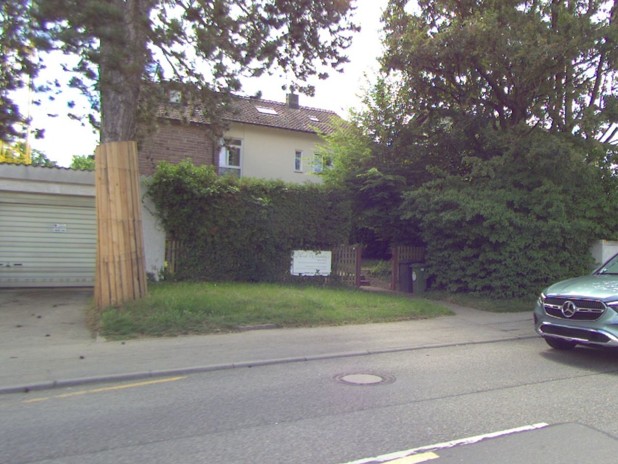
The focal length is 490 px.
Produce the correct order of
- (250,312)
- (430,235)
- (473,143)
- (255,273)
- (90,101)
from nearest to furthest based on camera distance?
(250,312) → (90,101) → (430,235) → (255,273) → (473,143)

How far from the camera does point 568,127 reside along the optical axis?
1233cm

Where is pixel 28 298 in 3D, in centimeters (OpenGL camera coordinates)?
(-607, -141, -1140)

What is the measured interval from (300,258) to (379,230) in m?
3.31

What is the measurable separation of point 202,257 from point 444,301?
23.0ft

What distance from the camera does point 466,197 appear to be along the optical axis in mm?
11770

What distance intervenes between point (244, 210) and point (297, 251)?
2082 mm

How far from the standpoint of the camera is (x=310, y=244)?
49.7ft

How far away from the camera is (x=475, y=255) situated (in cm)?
1245

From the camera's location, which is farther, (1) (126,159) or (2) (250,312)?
(1) (126,159)

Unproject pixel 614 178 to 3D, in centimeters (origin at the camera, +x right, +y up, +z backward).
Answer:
(783, 133, -1166)

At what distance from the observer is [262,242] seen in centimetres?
1436

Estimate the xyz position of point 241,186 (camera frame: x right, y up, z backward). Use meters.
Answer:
(-1.89, 1.25, -14.26)

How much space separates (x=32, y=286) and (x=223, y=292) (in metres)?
5.47

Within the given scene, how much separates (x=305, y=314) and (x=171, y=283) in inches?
163

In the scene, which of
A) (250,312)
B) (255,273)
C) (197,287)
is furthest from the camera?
(255,273)

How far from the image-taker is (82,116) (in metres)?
12.3

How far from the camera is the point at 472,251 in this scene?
1314 centimetres

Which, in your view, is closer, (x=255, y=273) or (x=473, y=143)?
(x=255, y=273)

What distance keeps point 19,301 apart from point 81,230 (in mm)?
3204

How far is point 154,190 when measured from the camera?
13618mm

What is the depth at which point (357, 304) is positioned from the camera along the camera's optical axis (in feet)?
33.0
